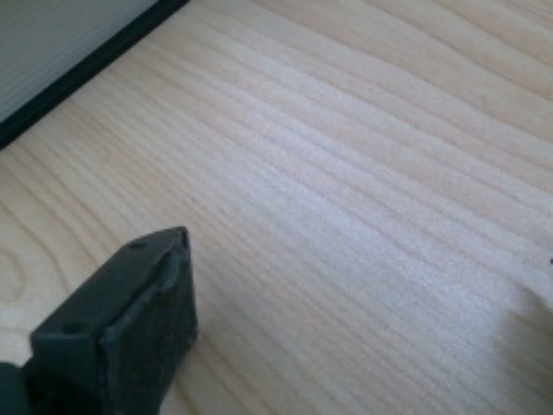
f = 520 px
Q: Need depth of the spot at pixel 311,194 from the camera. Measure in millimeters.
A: Around 120 mm
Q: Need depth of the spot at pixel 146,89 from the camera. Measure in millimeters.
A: Around 141 mm
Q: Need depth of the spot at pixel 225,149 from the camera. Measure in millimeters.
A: Around 129 mm
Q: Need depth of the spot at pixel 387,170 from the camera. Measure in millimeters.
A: Around 121 mm
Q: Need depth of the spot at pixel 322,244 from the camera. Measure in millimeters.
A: Around 113 mm
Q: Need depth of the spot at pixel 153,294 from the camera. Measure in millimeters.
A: Around 73 mm
